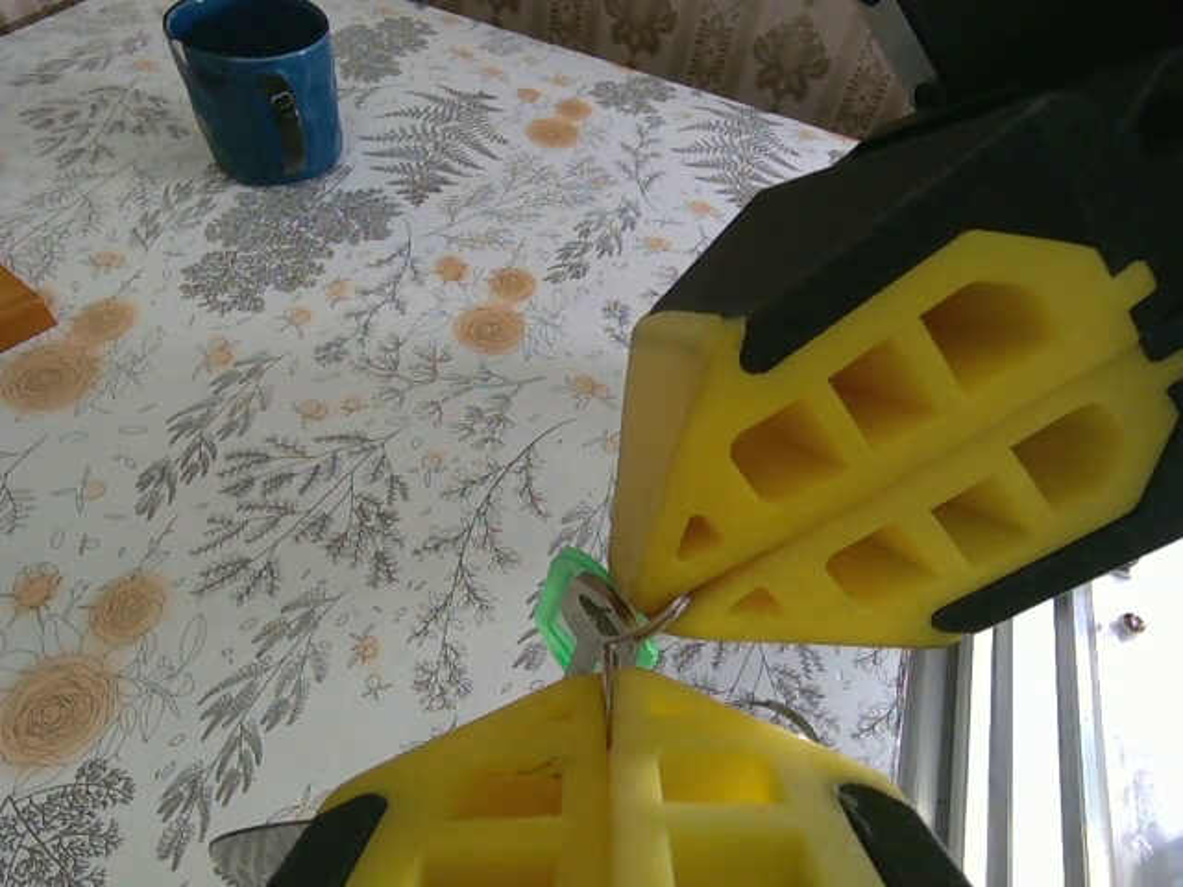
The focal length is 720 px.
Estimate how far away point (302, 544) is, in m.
0.32
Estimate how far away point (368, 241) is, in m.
0.44
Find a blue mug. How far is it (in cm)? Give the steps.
Location: (281, 82)
Endpoints: (191, 96), (335, 80)
Size in the image = sqrt((335 - 191)^2 + (96 - 80)^2) = 145 px
Actual size: about 8.1 cm
Distance = focal length * actual size / size in the image = 720 * 8.1 / 145 = 40.2 cm
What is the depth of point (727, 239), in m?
0.10
